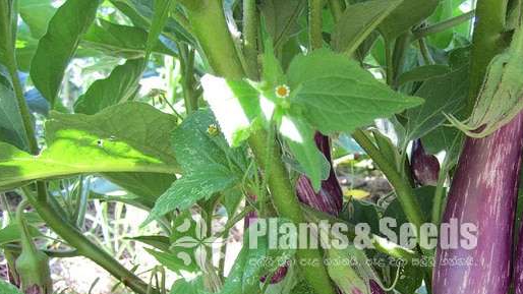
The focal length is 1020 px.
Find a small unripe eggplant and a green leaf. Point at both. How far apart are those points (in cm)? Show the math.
Small unripe eggplant: at (494, 227), depth ~ 56.5 cm
Green leaf: at (341, 93), depth ~ 46.7 cm
Difference in the image plane ~ 10.5 cm
Depth difference = 56.5 - 46.7 = 9.8 cm
Total distance = sqrt(difference in the image plane**2 + depth difference**2) = sqrt(10.5**2 + 9.8**2) = 14.4 cm
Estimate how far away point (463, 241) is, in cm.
57.1
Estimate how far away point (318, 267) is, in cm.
59.6
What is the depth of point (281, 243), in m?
0.539
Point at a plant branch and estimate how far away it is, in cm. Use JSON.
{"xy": [85, 243], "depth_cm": 78.1}
